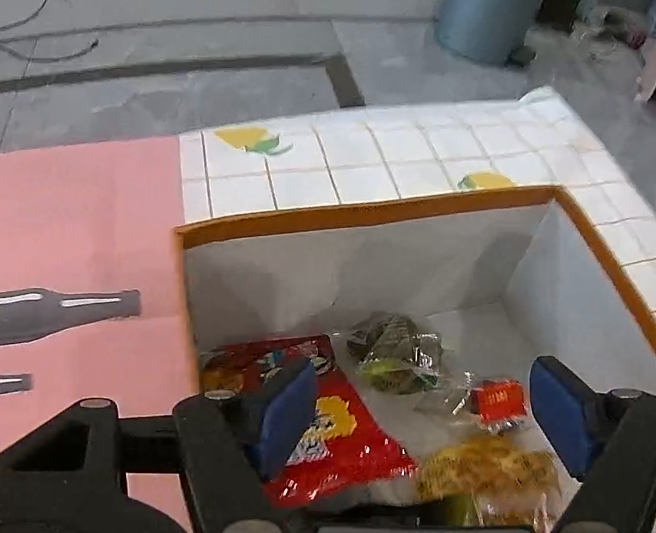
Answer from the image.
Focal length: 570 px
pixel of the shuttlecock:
not found
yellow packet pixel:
(x=491, y=478)
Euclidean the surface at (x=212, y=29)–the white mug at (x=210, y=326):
can't see any white mug
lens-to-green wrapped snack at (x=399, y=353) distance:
301 millimetres
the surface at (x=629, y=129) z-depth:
1310 millimetres
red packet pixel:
(x=345, y=449)
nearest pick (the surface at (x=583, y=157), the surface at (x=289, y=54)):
the surface at (x=583, y=157)
